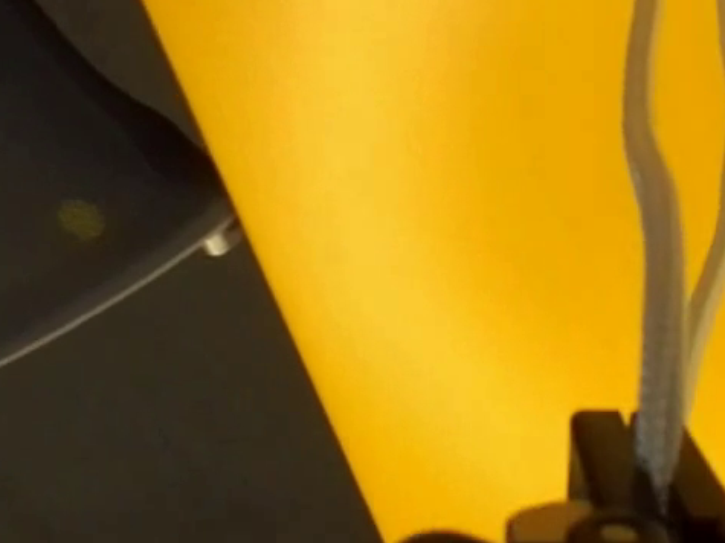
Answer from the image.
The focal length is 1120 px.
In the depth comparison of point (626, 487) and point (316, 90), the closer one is point (626, 487).
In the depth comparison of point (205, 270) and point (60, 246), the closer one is point (60, 246).
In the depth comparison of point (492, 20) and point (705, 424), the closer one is point (492, 20).
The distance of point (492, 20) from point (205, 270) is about 58 in.
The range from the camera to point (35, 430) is 95 in.
